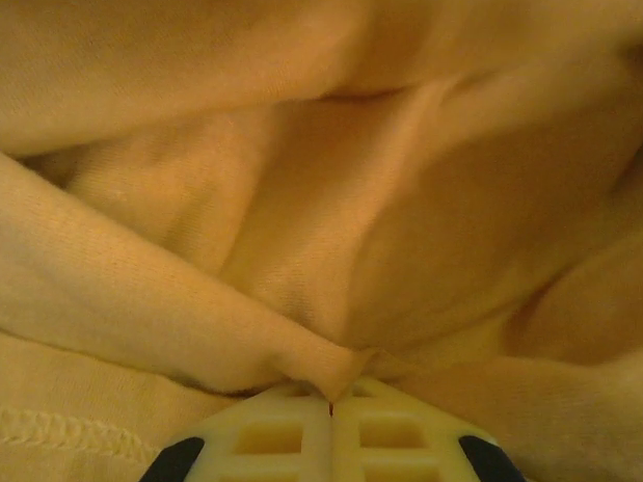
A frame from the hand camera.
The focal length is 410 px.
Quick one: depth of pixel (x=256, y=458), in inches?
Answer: 2.3 in
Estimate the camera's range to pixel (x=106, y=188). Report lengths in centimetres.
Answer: 7.6 cm
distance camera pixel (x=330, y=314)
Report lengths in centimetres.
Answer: 8.6 cm
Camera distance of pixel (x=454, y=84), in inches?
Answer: 3.7 in
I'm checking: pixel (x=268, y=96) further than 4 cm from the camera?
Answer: Yes
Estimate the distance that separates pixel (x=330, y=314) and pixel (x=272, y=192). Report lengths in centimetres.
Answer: 2.9 cm
